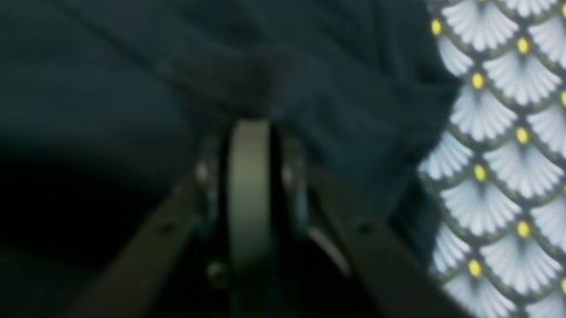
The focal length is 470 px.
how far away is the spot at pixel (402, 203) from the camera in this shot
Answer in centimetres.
18cm
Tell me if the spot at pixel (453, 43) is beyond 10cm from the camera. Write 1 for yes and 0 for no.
1
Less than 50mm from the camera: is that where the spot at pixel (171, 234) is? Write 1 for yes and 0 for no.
0
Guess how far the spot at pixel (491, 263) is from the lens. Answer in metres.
0.19m
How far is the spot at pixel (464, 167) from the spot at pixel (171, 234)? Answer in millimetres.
152mm
